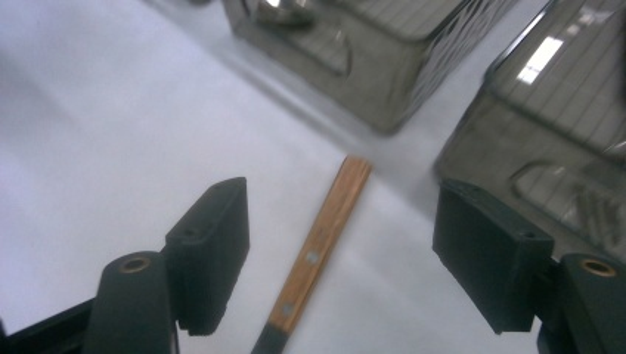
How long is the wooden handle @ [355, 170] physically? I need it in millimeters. 97 millimeters.
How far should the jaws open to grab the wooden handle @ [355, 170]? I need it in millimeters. 14 millimeters.
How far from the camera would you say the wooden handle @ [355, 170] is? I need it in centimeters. 18.1 centimeters.
